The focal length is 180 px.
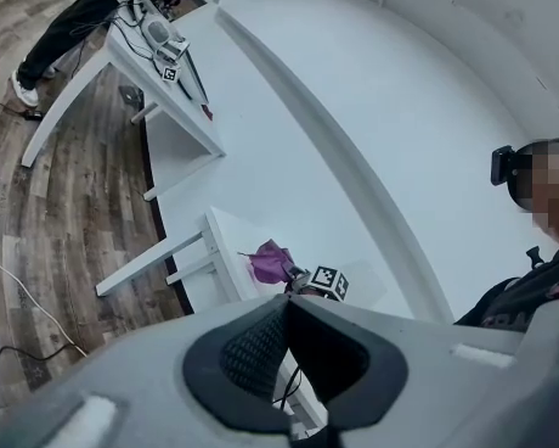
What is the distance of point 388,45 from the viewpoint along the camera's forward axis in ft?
3.23

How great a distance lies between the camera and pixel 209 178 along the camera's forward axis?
3.947 feet

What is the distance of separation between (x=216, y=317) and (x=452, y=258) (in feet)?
3.84

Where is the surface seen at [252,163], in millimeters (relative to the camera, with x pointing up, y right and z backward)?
(397, -183, -1171)

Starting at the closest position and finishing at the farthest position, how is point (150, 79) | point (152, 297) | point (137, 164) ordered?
point (150, 79)
point (152, 297)
point (137, 164)

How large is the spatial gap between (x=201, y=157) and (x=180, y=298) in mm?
972

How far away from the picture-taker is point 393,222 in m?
0.95

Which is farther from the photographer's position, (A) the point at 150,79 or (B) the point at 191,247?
(B) the point at 191,247

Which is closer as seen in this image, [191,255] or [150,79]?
[150,79]

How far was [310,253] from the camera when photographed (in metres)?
1.03

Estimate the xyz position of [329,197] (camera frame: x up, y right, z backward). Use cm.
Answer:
(15.3, 29.9, -105.9)

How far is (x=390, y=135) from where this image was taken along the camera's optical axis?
2.962 feet

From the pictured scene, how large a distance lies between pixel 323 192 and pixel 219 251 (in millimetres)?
747

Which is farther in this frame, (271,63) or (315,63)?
(271,63)

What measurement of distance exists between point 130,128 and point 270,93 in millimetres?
1307

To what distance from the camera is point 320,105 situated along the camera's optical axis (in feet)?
3.35

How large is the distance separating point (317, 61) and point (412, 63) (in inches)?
30.98

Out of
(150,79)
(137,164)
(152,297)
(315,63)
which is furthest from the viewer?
(137,164)

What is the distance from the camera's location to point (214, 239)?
1.756 feet

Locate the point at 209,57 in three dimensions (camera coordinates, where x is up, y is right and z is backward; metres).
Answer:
(1.750, -0.771, -1.447)

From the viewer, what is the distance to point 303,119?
116.8 cm

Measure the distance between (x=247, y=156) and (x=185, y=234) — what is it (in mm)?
796

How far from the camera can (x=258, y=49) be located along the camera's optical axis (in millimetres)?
1318
